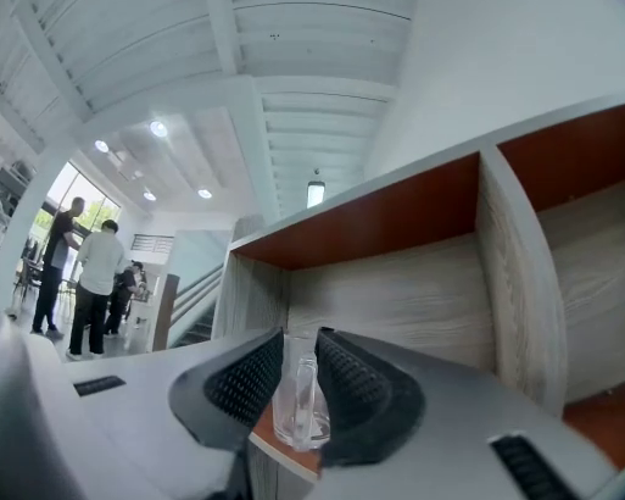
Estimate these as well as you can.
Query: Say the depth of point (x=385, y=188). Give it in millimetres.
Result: 127 millimetres
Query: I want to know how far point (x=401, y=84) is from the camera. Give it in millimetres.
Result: 1004 millimetres
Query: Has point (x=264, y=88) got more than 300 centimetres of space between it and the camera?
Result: no
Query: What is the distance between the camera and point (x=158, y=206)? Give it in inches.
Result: 186.0 inches
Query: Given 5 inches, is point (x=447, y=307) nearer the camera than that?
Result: no
